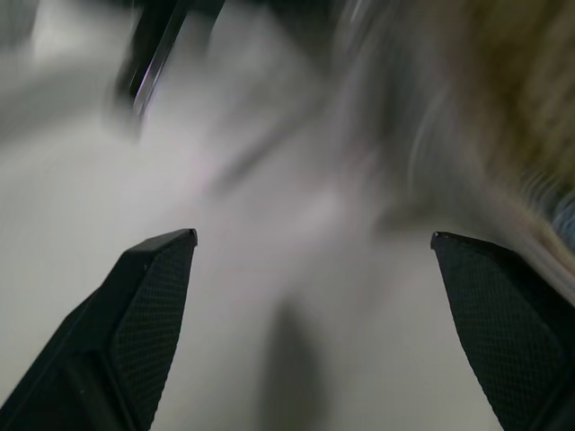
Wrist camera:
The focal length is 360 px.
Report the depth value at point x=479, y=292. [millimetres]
79 mm
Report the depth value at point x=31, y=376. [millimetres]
54 mm
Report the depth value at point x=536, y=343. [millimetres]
61 mm
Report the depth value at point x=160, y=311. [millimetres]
74 mm
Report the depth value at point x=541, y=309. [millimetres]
62 mm
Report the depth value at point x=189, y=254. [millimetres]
97 mm
